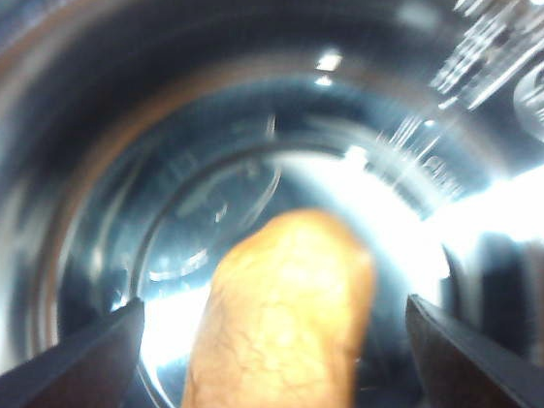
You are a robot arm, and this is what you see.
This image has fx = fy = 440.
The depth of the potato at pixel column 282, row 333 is 11.0 cm.
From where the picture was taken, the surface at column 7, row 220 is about 14.2 cm away.
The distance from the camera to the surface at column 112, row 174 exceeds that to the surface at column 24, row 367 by 8.6 cm.
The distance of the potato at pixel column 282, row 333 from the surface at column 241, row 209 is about 9.9 cm.
